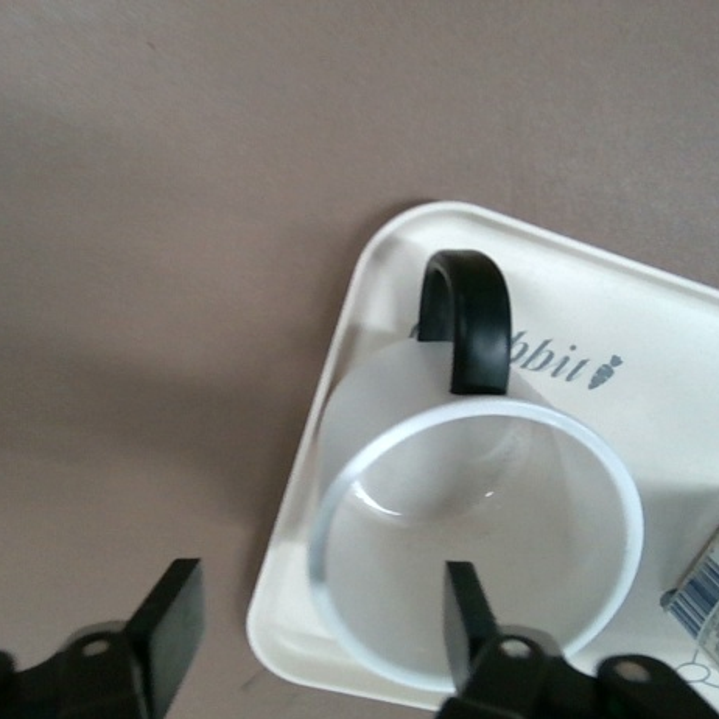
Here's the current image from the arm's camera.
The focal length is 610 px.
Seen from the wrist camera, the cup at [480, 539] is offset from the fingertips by 6 centimetres to the right.
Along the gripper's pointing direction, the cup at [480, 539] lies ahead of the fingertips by 7 centimetres.
